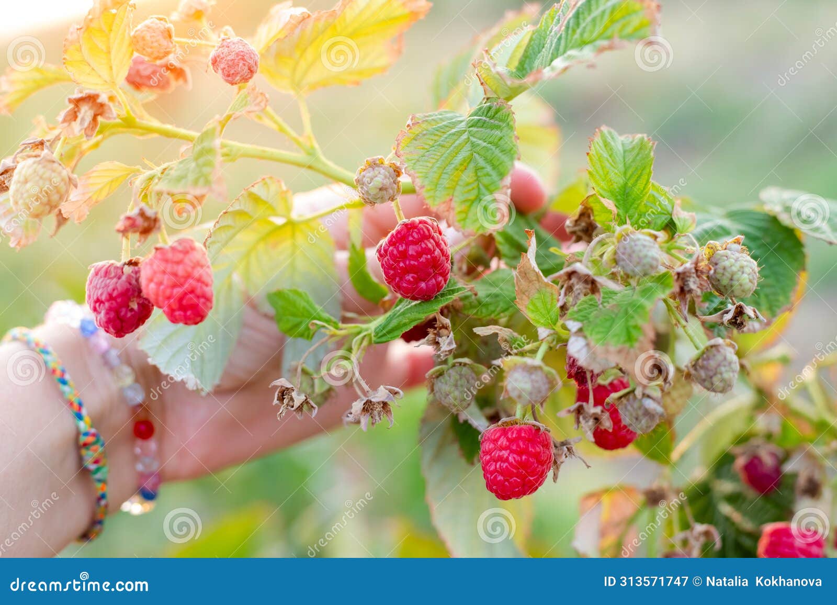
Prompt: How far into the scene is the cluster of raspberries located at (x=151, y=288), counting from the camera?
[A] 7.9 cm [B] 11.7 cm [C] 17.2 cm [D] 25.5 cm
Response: D

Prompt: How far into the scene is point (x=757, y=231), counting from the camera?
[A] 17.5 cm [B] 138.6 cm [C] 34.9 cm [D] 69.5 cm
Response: C

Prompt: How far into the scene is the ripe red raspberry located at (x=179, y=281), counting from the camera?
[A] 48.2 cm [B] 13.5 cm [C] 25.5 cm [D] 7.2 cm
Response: C

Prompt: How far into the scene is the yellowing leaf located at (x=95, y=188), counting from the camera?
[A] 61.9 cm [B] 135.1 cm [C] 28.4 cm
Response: C

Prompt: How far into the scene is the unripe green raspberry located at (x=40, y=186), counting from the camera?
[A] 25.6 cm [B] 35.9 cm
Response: A

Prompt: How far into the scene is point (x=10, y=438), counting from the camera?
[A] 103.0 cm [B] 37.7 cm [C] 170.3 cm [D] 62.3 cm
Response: B

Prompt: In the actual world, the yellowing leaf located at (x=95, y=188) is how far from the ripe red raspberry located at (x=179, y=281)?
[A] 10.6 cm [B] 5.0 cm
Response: B

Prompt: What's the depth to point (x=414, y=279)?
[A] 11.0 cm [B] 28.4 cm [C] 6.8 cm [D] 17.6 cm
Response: B

